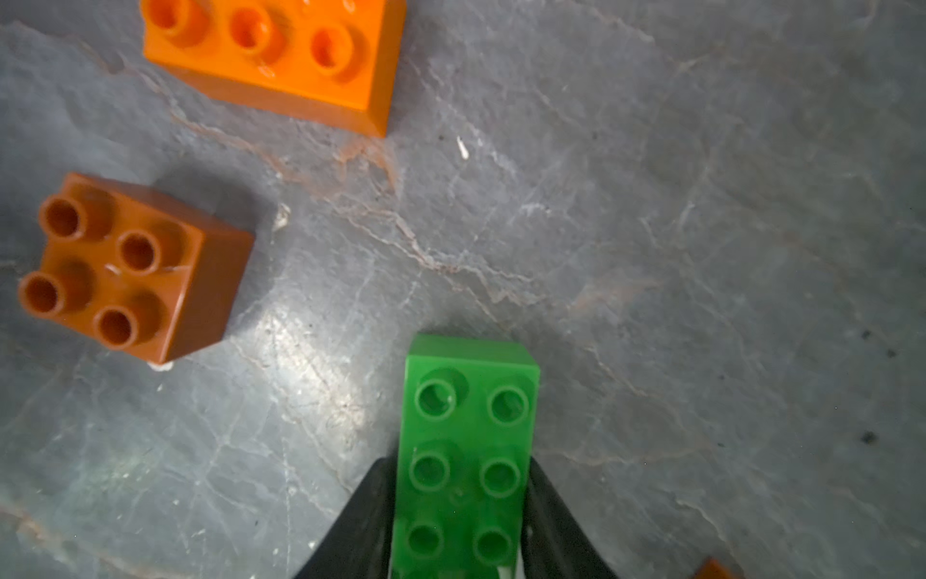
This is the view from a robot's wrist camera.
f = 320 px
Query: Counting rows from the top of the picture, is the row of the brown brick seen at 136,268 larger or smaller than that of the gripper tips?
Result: smaller
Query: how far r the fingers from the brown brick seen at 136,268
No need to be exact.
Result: 9 cm
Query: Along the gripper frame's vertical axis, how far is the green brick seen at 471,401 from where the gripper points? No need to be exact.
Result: up by 3 cm
